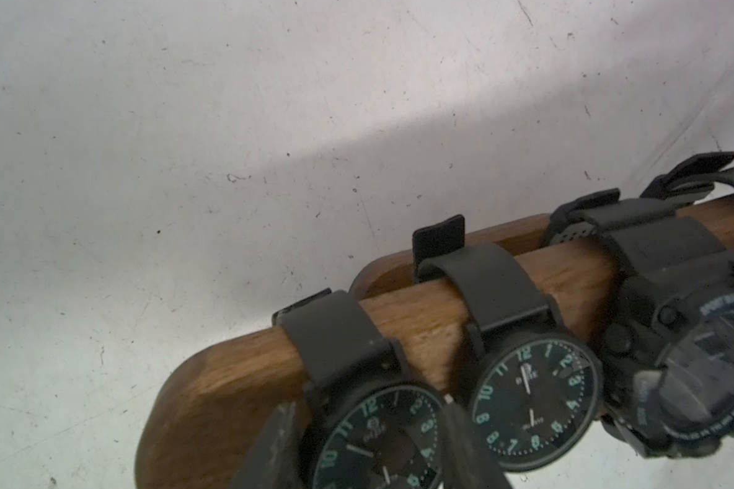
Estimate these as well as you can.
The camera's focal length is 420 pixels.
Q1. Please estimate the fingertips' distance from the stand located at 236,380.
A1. roughly 1.2in

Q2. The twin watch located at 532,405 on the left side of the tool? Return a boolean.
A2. False

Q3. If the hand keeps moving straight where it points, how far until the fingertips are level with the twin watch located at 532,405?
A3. 0.3in from the fingertips.

